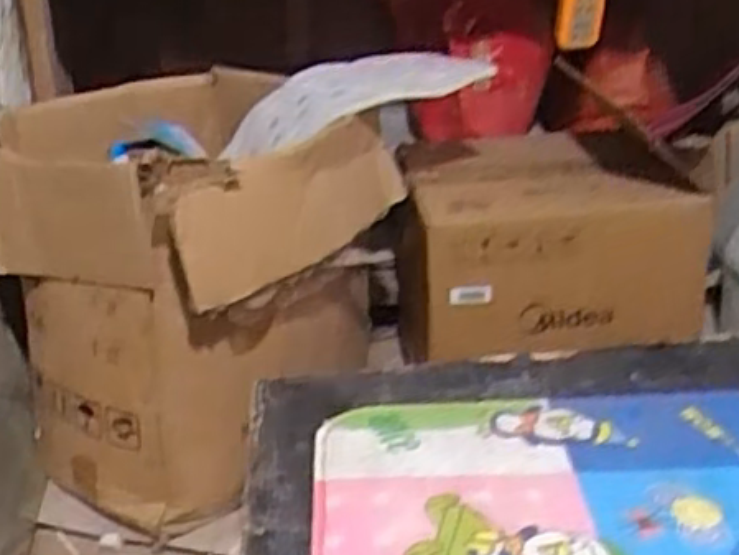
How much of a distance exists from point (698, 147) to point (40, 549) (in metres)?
1.166

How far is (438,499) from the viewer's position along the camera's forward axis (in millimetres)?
782

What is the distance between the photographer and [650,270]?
1.210 meters

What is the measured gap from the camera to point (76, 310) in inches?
44.48

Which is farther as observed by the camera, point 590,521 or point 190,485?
point 190,485

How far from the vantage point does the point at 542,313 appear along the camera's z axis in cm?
124.1

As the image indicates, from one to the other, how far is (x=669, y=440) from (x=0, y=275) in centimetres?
77.2

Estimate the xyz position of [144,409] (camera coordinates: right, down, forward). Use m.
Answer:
(-0.265, 0.155, 1.157)

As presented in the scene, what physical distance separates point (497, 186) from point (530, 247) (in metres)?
0.110

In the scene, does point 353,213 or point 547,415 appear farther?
point 353,213

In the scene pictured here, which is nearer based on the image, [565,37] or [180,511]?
[180,511]

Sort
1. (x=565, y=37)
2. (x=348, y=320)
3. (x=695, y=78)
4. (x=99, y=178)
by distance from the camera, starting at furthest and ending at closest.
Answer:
(x=695, y=78)
(x=565, y=37)
(x=348, y=320)
(x=99, y=178)

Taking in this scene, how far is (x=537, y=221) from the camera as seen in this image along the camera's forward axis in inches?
47.11

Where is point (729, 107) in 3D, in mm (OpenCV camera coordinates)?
(564, -266, 1590)

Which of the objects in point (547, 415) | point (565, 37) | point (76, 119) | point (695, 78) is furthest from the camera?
point (695, 78)

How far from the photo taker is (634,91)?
67.93 inches

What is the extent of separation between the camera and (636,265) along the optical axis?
3.963 feet

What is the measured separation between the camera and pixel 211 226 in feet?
3.302

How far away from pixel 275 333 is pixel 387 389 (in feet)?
0.743

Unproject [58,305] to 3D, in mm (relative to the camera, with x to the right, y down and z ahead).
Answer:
(-363, 33, 1142)

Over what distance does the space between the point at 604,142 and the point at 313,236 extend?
23.09 inches

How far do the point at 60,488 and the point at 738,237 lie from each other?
3.375 feet

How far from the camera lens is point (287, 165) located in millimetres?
1056
